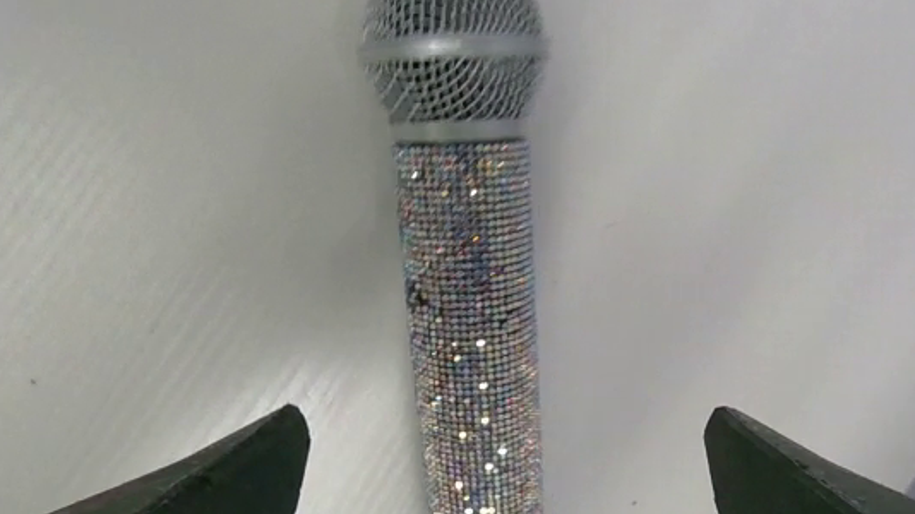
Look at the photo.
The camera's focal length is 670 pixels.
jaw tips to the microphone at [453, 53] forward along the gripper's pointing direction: 7 cm
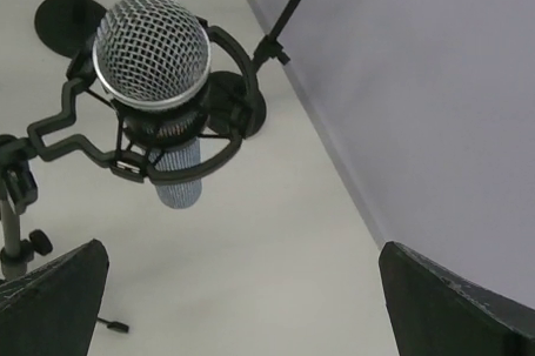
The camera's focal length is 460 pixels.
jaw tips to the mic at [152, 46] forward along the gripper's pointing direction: 9 cm
